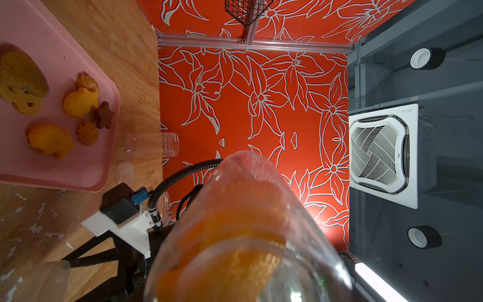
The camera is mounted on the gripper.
Input: Hey, how wide's the brown star at pixel 104,115? (in m) A rough figure will do.
Output: 0.04 m
Input: What's the depth to the brown star at pixel 104,115? (in m) A rough figure will do.
Output: 0.33 m
Input: how far between the pink tray at pixel 52,167 and the brown star at pixel 104,115
(in m) A rough figure will do.
Output: 0.12 m
Input: Depth of the pink tray at pixel 52,167 from the viewer? (in m) A rough figure will do.
Output: 0.24 m
